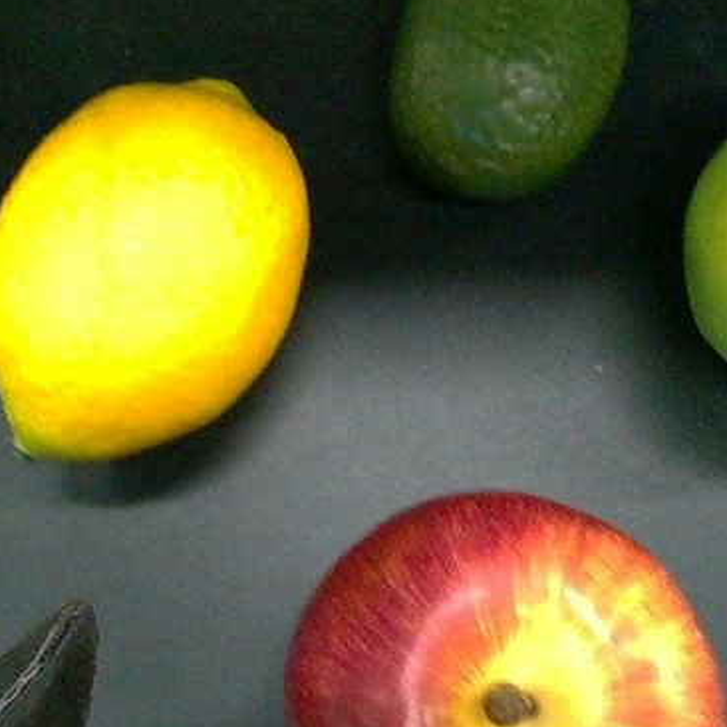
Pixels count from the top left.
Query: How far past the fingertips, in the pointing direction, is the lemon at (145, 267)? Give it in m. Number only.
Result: 0.073
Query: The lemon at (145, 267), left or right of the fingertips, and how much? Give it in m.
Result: left by 0.047
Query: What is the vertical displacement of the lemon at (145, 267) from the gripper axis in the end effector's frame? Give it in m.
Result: up by 0.025
